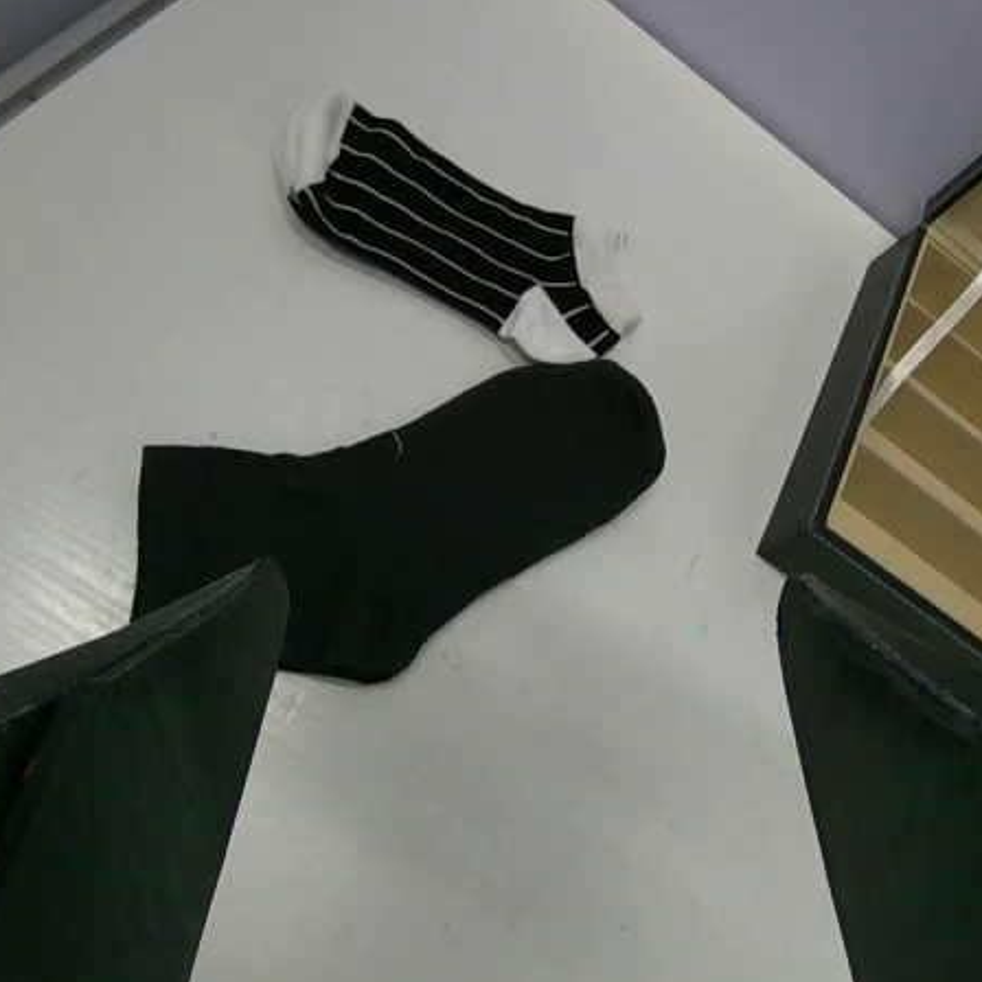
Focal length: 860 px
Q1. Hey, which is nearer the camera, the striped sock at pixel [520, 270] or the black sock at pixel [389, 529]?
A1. black sock

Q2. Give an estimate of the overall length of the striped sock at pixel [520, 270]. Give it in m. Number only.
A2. 0.19

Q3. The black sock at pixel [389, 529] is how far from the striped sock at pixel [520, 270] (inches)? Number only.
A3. 6

